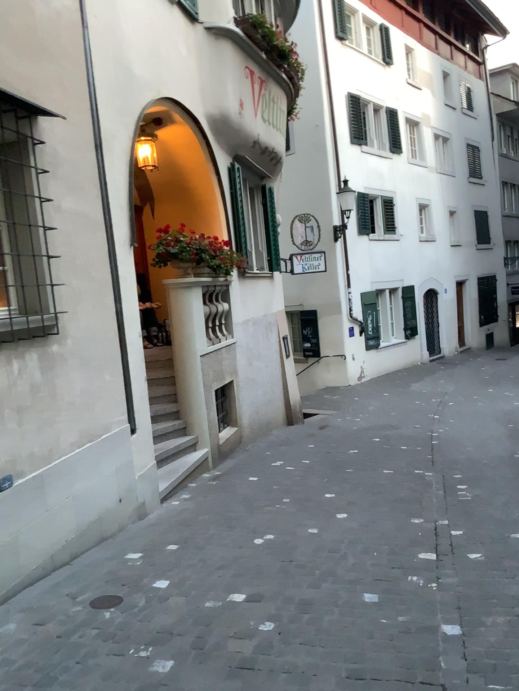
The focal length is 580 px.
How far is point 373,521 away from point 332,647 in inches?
77.6

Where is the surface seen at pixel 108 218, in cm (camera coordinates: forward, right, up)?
(479, -125, 99)

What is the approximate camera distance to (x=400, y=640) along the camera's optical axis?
8.95ft

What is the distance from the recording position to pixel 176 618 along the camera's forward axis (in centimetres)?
299

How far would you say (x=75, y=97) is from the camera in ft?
14.1

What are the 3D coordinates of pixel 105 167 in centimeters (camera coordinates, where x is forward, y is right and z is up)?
(474, -126, 141)

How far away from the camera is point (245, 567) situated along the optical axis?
3.66 meters

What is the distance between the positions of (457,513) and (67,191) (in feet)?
12.8

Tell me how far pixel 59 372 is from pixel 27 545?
111 centimetres

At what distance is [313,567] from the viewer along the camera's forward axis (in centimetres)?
363

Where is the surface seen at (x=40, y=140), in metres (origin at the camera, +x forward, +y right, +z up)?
(3.91, -1.48, 1.34)

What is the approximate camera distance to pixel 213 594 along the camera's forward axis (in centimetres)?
327

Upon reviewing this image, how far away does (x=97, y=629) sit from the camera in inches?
114

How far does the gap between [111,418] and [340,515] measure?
2.02 m

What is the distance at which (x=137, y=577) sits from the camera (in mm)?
3533

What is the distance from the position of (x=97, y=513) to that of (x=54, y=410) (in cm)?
96

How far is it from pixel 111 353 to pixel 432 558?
112 inches

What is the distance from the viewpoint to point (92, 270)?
448 cm
